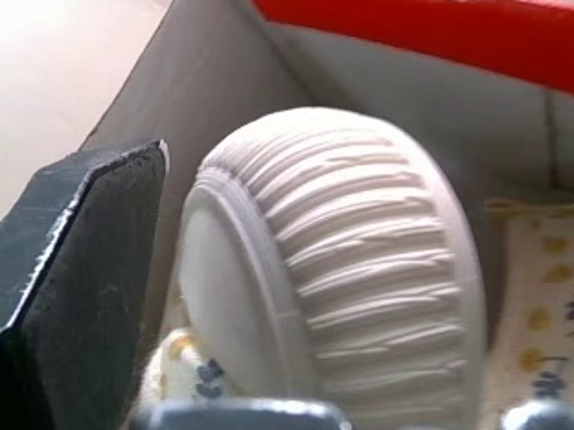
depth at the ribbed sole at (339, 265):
10.9 cm
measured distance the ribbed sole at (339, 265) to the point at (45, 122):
16.8 cm
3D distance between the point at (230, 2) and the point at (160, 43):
1.9 cm
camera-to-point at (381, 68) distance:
16.4 cm
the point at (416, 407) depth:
11.2 cm
